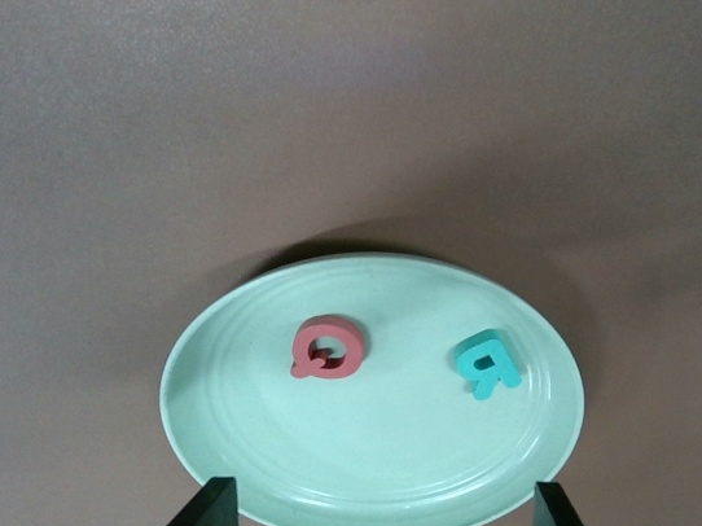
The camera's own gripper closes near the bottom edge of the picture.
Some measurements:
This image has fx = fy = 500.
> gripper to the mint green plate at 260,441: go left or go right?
Left, no doubt.
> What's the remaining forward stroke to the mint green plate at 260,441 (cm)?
Around 10.9 centimeters to go.
